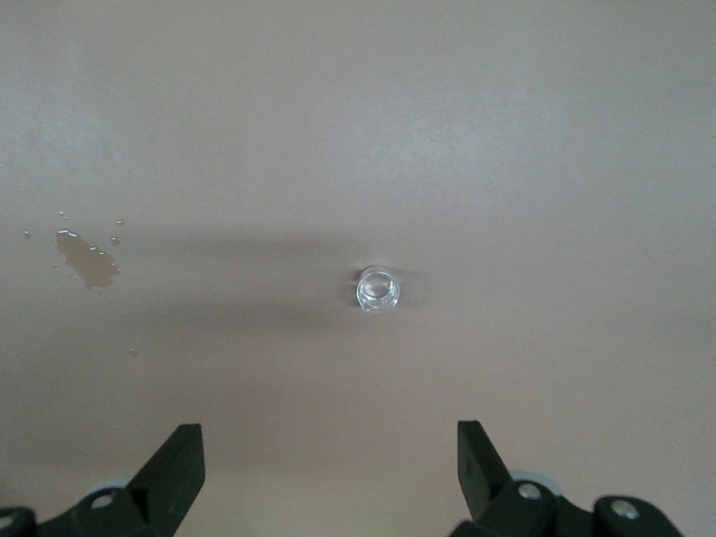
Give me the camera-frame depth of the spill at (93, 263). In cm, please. 56.6 cm
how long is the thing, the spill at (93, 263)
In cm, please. 8.9 cm
